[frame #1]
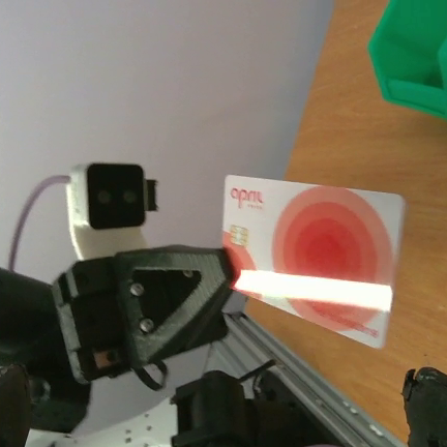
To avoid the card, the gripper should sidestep left.
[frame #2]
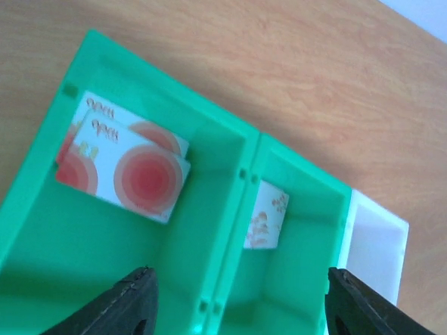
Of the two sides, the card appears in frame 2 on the left.
